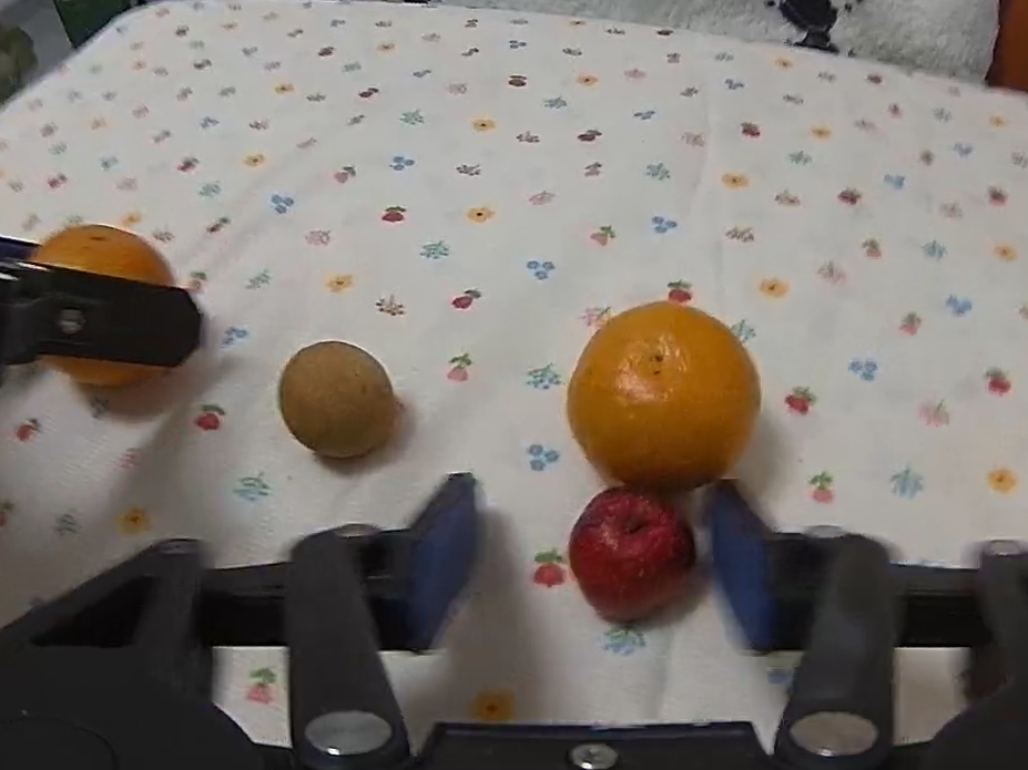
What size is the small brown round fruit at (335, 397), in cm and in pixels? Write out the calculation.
Physical size ≈ 2.6 cm
Edge pixels: (317, 343), (355, 456)
Apparent size = √((355 − 317)² + (456 − 343)²) = 119 px
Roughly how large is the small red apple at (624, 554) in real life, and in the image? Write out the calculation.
Physical size ≈ 2.4 cm
Edge pixels: (574, 529), (686, 585)
Apparent size = √((686 − 574)² + (585 − 529)²) = 125 px
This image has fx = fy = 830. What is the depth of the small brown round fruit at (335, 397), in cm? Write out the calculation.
Distance from the camera = focal length × physical size ÷ apparent size = 830 × 2.6 ÷ 119 = 18.1 cm
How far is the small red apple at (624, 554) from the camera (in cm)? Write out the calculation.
Distance from the camera = focal length × physical size ÷ apparent size = 830 × 2.4 ÷ 125 = 15.9 cm
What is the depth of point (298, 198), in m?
0.249
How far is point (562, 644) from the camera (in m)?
0.149
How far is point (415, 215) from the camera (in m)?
0.244
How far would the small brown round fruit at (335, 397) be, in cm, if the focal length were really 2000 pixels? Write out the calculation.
Distance from the camera = focal length × physical size ÷ apparent size = 2000 × 2.6 ÷ 119 = 43.7 cm
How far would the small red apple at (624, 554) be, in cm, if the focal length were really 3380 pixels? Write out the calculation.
Distance from the camera = focal length × physical size ÷ apparent size = 3380 × 2.4 ÷ 125 = 64.9 cm
